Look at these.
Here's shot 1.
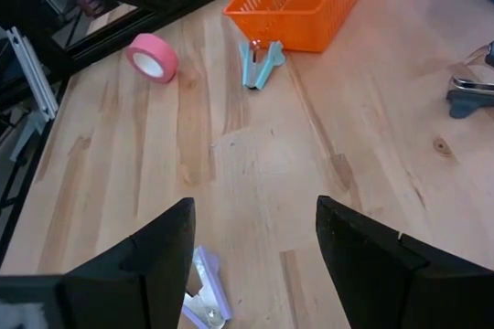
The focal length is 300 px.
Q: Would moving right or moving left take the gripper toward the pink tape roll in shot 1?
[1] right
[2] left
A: 2
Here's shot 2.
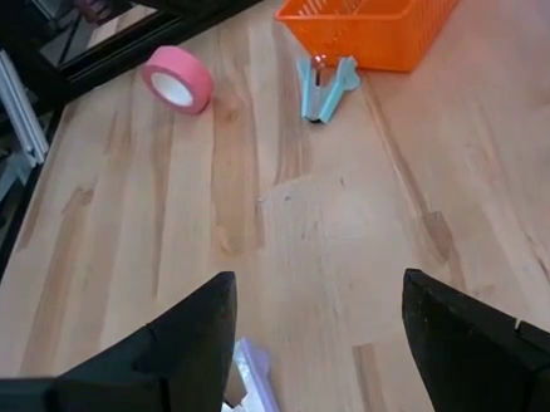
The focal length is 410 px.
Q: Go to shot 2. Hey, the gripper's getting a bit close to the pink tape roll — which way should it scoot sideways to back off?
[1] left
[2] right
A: 2
